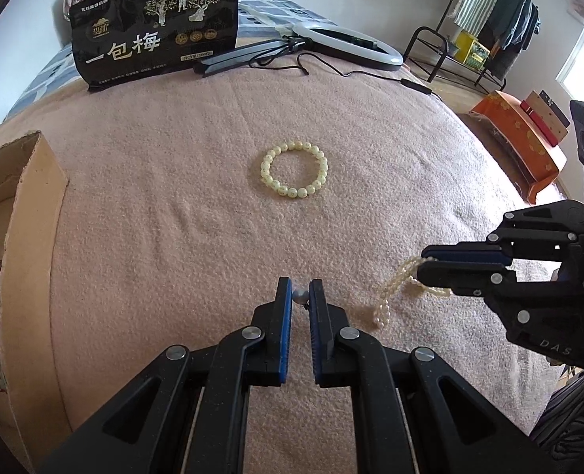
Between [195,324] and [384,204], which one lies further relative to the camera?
[384,204]

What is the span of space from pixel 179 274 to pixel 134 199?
0.076 meters

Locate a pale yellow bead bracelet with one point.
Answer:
(294, 168)

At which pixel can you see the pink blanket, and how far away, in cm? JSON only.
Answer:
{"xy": [179, 251], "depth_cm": 15.1}

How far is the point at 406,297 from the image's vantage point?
0.540 feet

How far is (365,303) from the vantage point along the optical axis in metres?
0.157

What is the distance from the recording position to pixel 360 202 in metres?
0.196

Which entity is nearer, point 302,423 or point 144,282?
point 302,423

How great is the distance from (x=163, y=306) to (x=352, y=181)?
0.178 meters

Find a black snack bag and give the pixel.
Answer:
(155, 26)

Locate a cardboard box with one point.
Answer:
(17,212)

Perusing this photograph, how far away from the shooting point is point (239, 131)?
0.696 feet

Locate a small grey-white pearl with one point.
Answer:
[300,295]

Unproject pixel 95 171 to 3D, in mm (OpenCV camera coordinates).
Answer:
(-181, -56, 165)

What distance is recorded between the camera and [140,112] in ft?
0.676

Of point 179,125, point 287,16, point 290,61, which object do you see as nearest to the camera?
point 179,125

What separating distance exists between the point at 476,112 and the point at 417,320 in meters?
1.723

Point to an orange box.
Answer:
(519, 140)

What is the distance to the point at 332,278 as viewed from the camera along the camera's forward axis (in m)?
0.162

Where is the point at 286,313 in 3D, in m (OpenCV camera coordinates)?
(-0.002, 0.030, 0.093)

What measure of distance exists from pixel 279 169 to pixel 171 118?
13.2 centimetres

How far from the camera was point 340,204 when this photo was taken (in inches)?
7.55

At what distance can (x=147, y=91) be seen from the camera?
0.225 meters
